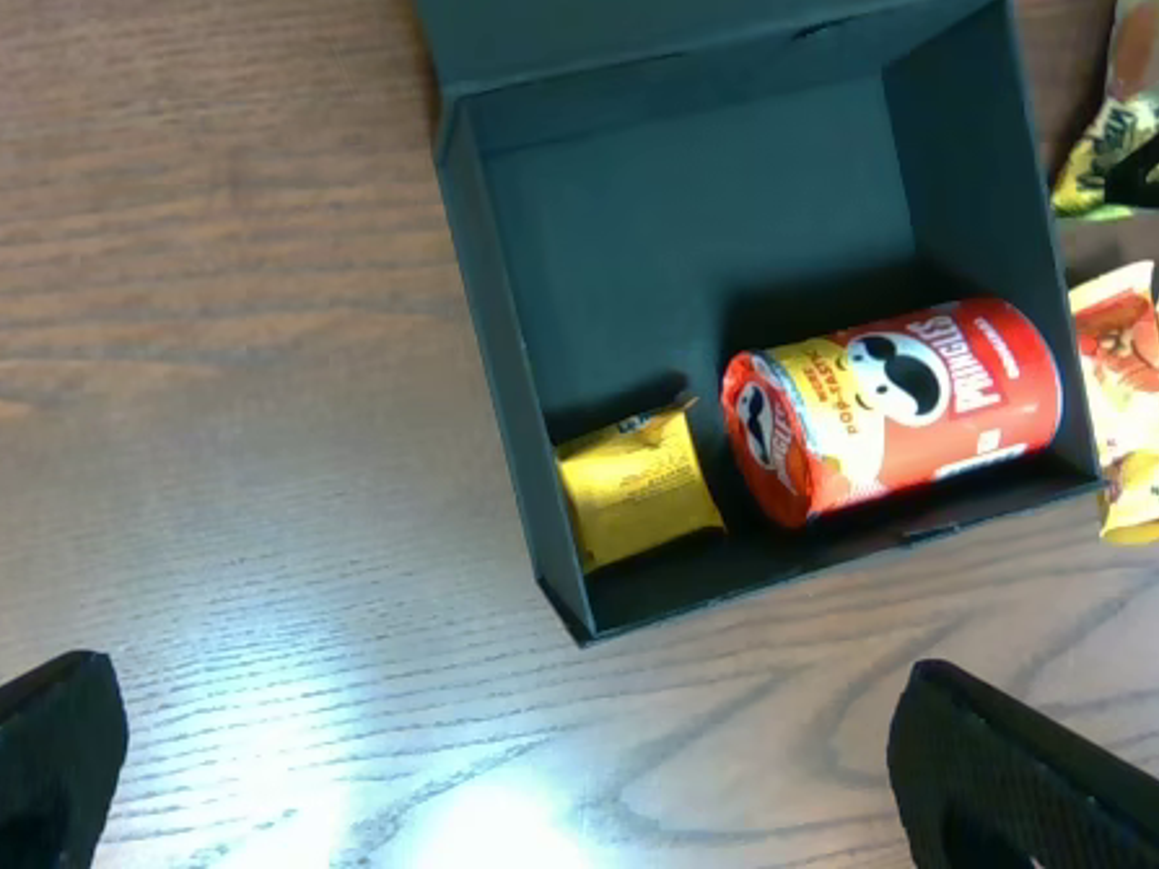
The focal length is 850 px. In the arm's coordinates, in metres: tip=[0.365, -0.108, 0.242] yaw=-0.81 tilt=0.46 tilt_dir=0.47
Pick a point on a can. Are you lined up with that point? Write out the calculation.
Can: pixel (885, 405)
Spot straight below the gripper: (409, 477)
Offset right in the image ~ 0.163 m
Offset up in the image ~ 0.032 m
Image right, in the arm's axes = (cos(yaw), sin(yaw)) = (cos(-0.81), sin(-0.81)) = (0.689, -0.724)
Image up, in the arm's axes = (-sin(yaw), cos(yaw)) = (0.724, 0.689)
Move = offset right * image right + offset up * image up = 0.163 * (0.689, -0.724) + 0.032 * (0.724, 0.689) = (0.135, -0.096) m
Target = tip + move = (0.365, -0.108) + (0.135, -0.096) = (0.500, -0.204) m
Distance to move = sqrt(0.135**2 + (-0.096)**2) = 0.166 m
Lined up (within 0.02 m)? 0.166 >= 0.02, so no
